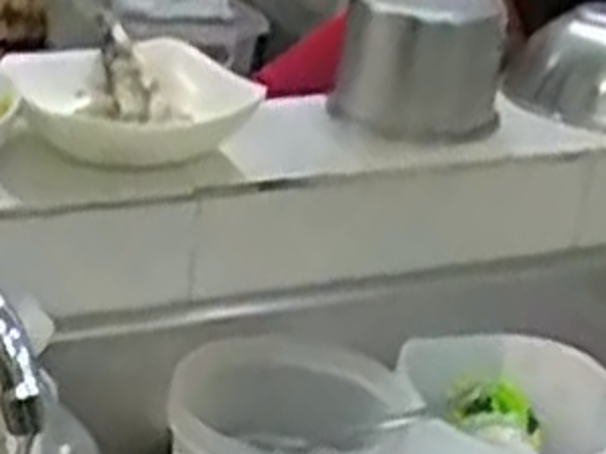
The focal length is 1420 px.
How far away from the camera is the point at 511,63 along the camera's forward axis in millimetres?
1139

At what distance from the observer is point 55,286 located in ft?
3.003

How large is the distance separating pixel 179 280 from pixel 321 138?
0.178 meters

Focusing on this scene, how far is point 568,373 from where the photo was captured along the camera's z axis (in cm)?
93.9

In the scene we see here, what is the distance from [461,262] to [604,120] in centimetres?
15.0

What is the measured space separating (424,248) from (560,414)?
0.523ft

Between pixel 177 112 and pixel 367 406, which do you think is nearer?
pixel 367 406

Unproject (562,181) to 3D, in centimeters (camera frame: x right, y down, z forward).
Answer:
(17.4, -3.0, 99.1)

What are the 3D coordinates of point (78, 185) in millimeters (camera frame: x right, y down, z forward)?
(-139, -26, 877)

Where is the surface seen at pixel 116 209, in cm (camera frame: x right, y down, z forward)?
(-11.6, -1.1, 88.4)

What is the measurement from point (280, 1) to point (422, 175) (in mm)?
1979

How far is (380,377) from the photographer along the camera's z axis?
2.870 ft

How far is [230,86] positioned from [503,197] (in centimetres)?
20.3

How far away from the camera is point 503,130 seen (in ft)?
3.359

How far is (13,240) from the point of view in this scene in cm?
89.4

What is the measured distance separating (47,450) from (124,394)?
81mm

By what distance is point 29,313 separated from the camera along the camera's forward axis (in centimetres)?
78.8

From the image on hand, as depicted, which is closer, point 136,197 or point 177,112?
point 136,197

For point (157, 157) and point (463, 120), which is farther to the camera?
point (463, 120)

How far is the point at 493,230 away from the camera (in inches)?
40.47

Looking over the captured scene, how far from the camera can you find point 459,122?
3.314 feet
